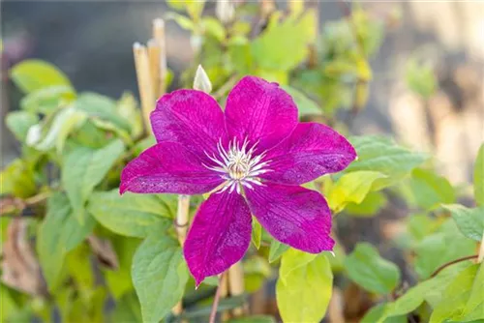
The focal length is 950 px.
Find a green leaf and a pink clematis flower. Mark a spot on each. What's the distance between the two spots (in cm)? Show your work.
Green leaf: at (59, 237), depth ≈ 62.9 cm
Pink clematis flower: at (240, 169), depth ≈ 50.2 cm
Difference in the image plane ≈ 12.9 cm
Depth difference = 62.9 − 50.2 = 12.7 cm
Straight-line distance = √(difference in the image plane² + depth difference²) = √(12.9² + 12.7²) = 18.1 cm
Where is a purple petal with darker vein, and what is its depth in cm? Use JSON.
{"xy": [167, 172], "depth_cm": 48.3}
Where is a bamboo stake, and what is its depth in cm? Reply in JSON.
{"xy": [143, 82], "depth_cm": 62.3}
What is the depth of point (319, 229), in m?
0.478
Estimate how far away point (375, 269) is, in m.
0.638
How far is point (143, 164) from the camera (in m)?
0.477
